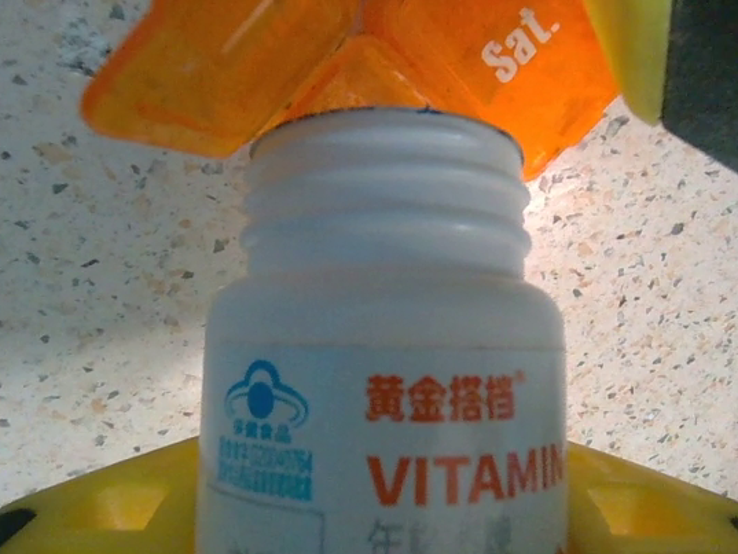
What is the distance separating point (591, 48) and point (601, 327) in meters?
0.084

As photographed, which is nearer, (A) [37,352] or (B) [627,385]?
(A) [37,352]

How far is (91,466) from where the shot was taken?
0.121m

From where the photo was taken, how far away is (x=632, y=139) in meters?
0.121

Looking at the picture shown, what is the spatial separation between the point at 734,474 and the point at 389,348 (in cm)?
20.0

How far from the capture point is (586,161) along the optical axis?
0.394 feet

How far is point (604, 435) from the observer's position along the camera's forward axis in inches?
6.41

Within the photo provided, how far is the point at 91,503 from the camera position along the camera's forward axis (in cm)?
6.7

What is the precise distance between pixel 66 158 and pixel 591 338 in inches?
5.11

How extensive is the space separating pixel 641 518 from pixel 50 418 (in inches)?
4.38

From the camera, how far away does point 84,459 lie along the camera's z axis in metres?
0.119

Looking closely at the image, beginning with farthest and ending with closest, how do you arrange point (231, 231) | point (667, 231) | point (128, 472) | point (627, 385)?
point (627, 385) → point (667, 231) → point (231, 231) → point (128, 472)

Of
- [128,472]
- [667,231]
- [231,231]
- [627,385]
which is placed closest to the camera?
[128,472]

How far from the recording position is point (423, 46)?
3.07 inches

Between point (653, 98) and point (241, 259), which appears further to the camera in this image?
point (241, 259)

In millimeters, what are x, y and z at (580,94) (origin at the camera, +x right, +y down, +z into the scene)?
(34, -30, 85)

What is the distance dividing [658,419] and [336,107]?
14.7cm

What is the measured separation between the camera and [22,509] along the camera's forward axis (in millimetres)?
63

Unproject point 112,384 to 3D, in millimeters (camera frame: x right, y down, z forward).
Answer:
(-54, 23, 113)

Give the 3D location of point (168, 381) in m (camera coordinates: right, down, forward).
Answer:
(-0.043, 0.023, 0.116)

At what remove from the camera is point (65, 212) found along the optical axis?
0.096m

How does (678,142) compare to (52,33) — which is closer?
(52,33)

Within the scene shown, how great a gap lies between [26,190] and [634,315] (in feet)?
0.474
